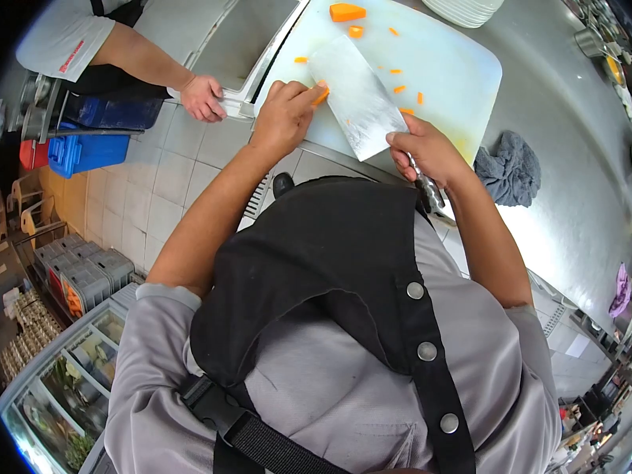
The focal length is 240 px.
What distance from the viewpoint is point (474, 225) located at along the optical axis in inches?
10.89

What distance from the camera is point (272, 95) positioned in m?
0.313

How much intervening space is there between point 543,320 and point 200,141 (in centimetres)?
280.2

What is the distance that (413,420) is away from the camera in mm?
107

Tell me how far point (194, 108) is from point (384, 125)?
51.5 cm

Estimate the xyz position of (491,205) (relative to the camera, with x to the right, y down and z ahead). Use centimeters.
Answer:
(23.2, -4.4, 26.1)

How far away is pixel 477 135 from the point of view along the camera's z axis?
33.9cm

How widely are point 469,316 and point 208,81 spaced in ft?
2.304

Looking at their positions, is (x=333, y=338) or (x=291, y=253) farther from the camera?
(x=291, y=253)

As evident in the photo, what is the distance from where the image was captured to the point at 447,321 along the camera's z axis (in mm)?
164

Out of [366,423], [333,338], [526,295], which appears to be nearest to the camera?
[366,423]

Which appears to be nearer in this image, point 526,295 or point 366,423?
point 366,423

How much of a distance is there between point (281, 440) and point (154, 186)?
155.9 centimetres

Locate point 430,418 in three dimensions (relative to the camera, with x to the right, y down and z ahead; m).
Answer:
(0.070, 0.115, 0.110)

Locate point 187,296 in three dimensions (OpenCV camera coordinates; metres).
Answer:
(-0.147, 0.066, 0.243)

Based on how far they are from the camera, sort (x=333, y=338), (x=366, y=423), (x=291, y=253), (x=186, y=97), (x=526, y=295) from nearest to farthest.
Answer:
(x=366, y=423) < (x=333, y=338) < (x=291, y=253) < (x=526, y=295) < (x=186, y=97)

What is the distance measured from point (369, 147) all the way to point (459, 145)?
17.4cm

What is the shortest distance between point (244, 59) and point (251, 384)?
41.03 inches

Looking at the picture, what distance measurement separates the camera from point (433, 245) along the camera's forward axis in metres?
0.240

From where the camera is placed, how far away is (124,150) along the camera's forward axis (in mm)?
1135

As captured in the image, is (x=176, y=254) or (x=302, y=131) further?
(x=302, y=131)

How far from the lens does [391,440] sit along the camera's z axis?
0.103 m

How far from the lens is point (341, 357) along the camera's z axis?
158 mm
